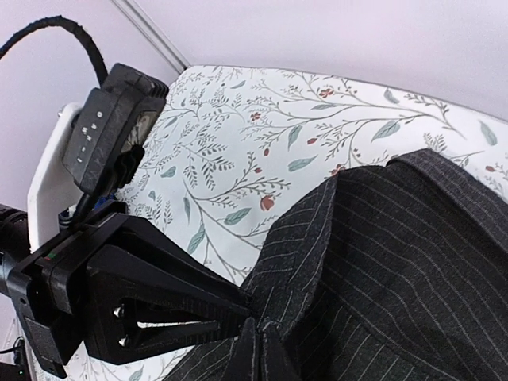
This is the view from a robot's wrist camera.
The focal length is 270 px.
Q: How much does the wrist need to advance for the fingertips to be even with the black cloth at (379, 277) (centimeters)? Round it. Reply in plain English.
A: Along the tool axis, the black cloth at (379, 277) sits beyond the tool tip by 6 centimeters.
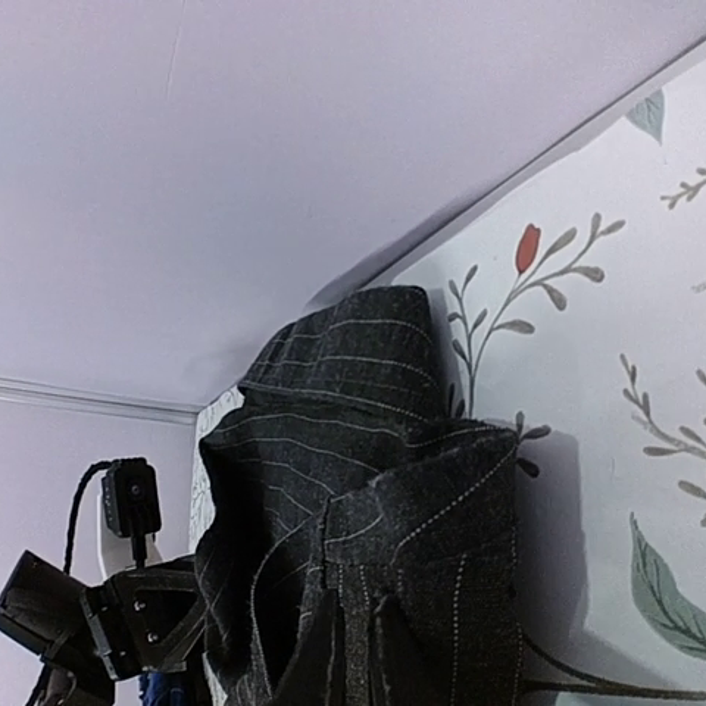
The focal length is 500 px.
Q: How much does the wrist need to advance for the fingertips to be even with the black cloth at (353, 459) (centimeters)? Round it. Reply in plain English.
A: Along the tool axis, the black cloth at (353, 459) sits beyond the tool tip by 5 centimeters.
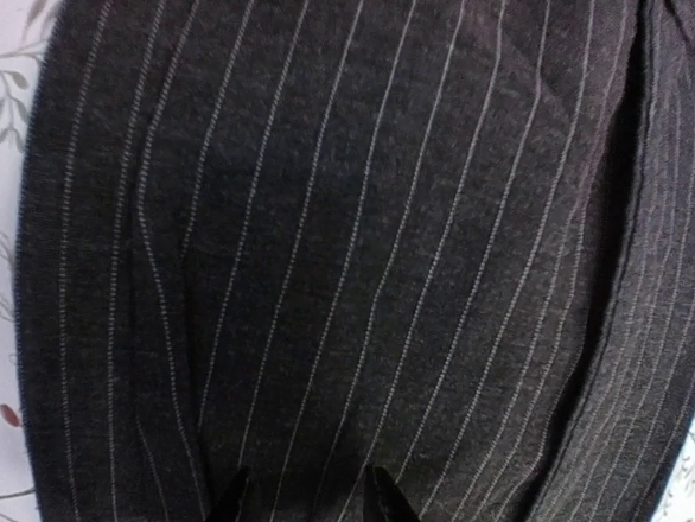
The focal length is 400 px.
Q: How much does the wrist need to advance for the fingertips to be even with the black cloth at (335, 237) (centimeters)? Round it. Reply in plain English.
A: Along the tool axis, the black cloth at (335, 237) sits beyond the tool tip by 2 centimeters.
